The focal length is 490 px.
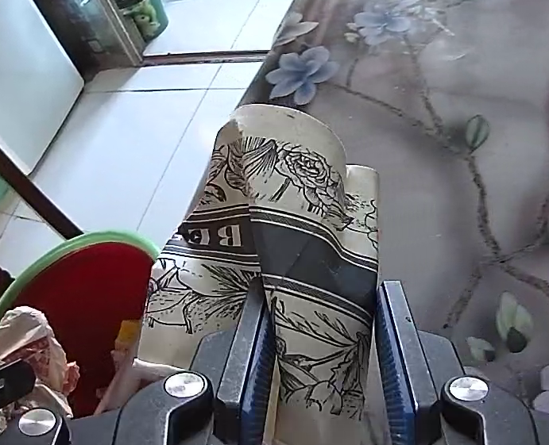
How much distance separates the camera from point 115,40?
1.739m

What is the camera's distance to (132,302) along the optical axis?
0.528 meters

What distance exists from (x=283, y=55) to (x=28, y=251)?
1335mm

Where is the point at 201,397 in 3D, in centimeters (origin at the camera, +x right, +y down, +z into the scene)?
(-1.2, 2.9, 7.8)

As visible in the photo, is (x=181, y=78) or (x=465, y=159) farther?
(x=181, y=78)

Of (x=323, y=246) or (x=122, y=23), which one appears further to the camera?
(x=122, y=23)

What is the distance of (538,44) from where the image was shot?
33.0 centimetres

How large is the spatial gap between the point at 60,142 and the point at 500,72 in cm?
167.2

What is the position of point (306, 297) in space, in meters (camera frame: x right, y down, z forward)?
(0.007, 0.017, 0.112)

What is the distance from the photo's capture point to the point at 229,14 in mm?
1815

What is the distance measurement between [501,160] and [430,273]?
92 millimetres

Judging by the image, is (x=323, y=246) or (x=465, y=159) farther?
(x=465, y=159)

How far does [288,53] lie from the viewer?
1.311ft

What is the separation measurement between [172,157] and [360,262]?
1.408 metres

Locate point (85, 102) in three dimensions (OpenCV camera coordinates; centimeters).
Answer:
(-74.5, -44.8, 177.4)

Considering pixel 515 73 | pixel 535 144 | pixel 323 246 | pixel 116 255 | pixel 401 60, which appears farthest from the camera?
pixel 116 255

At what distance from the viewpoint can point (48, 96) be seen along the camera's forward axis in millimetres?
1655

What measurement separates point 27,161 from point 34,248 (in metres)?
0.367

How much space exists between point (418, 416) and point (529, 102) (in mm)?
302

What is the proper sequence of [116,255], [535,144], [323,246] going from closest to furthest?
[323,246] → [535,144] → [116,255]

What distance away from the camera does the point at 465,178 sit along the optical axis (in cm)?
28.9

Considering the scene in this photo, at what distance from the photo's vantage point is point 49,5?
1.645 m

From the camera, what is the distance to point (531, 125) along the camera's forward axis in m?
0.294
